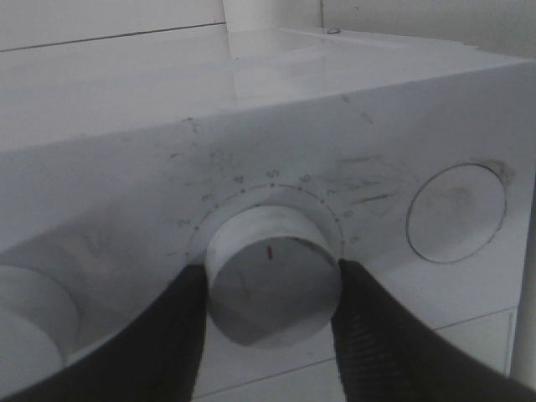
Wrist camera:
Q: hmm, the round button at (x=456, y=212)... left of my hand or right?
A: Confirmed: right.
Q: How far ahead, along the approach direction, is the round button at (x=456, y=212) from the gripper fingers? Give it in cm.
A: 2.1 cm in the pointing direction.
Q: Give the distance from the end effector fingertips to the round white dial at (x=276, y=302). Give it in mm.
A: 11 mm from the fingertips.
